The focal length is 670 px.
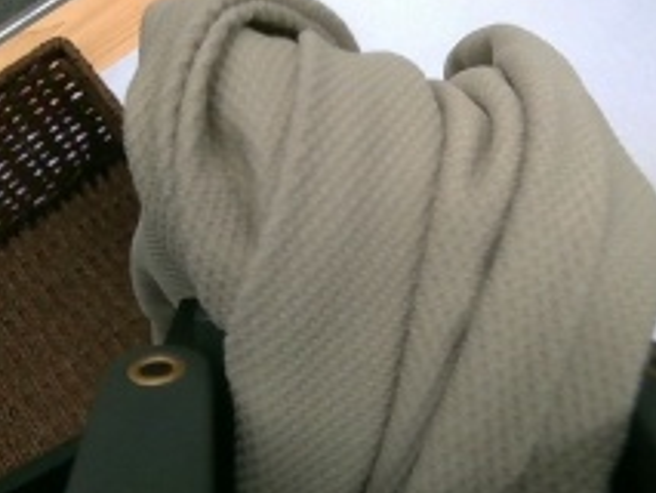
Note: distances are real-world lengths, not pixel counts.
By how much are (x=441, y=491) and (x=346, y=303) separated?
0.02m

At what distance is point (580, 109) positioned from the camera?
0.08 m

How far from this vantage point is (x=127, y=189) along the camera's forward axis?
17.61 inches

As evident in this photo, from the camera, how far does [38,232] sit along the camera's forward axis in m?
0.44

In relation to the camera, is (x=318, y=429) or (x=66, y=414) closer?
(x=318, y=429)

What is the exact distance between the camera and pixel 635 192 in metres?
0.08

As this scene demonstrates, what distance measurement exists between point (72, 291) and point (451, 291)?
394 millimetres

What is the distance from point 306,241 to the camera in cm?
7.2

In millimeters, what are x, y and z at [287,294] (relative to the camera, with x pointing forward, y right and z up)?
(72, -4, -5)

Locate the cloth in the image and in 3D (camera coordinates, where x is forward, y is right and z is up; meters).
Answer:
(408, 315), at (0.073, 0.009, -0.007)

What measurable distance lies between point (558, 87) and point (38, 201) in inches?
16.56

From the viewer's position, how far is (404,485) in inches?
2.88

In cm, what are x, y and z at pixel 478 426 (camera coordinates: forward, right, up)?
(6.9, 1.5, -1.8)

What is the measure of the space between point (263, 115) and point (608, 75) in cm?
46.0

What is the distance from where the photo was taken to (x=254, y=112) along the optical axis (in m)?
0.08

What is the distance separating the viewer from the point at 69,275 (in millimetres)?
427

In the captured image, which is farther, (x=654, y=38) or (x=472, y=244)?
(x=654, y=38)

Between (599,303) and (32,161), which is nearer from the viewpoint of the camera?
(599,303)
